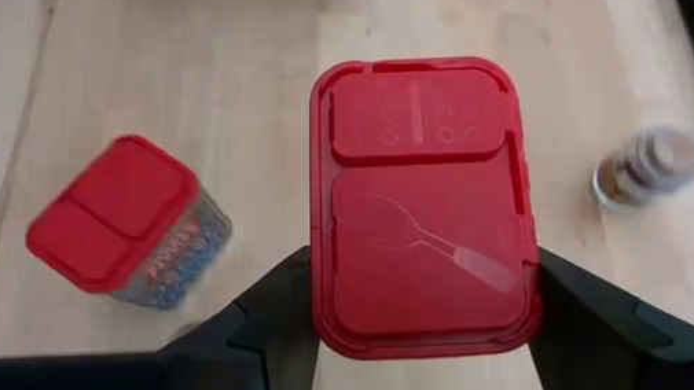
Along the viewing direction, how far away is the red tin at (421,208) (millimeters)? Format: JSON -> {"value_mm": 90}
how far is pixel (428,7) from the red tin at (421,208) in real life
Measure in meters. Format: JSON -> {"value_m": 0.296}
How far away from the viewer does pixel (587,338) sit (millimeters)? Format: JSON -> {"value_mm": 72}
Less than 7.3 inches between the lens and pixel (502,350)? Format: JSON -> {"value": true}
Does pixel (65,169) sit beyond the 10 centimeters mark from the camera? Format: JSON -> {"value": true}
